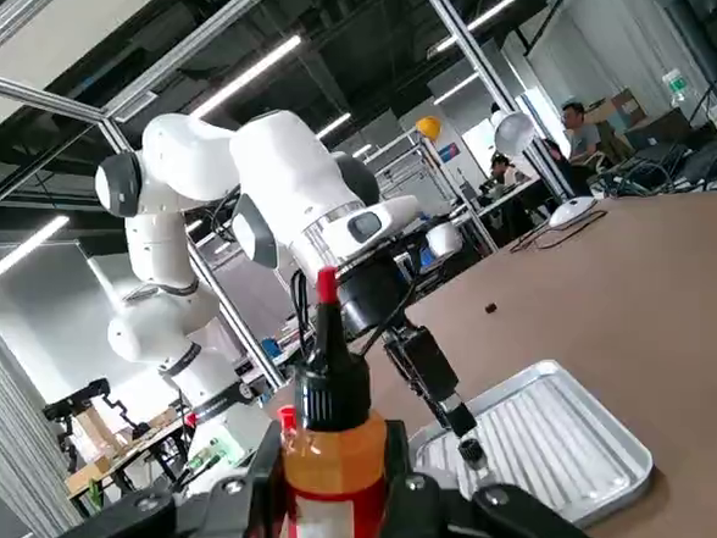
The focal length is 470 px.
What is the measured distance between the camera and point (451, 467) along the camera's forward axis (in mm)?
462

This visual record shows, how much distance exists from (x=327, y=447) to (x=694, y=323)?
462 millimetres

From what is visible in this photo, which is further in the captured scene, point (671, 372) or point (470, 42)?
point (470, 42)

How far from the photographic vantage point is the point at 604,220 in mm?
1050

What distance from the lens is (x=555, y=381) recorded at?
49.2 centimetres

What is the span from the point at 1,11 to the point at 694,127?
1.627 meters

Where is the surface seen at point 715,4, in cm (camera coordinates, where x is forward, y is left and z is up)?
(96.5, -73.7, 54.7)

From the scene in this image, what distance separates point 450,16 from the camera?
145.0 cm

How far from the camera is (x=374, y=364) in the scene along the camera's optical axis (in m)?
1.095

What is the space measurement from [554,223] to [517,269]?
279 millimetres

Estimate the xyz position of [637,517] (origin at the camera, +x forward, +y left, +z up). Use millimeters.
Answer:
(284, -171, -153)

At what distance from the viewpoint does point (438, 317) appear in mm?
1148

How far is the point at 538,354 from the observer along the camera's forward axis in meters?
0.595

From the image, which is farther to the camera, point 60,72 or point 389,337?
point 60,72

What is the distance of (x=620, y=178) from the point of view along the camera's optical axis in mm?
1147

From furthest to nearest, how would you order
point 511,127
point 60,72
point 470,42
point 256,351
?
point 60,72, point 256,351, point 470,42, point 511,127

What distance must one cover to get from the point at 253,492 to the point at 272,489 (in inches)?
0.45

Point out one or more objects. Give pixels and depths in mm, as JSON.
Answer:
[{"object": "oil bottle", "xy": [329, 443], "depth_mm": 121}]
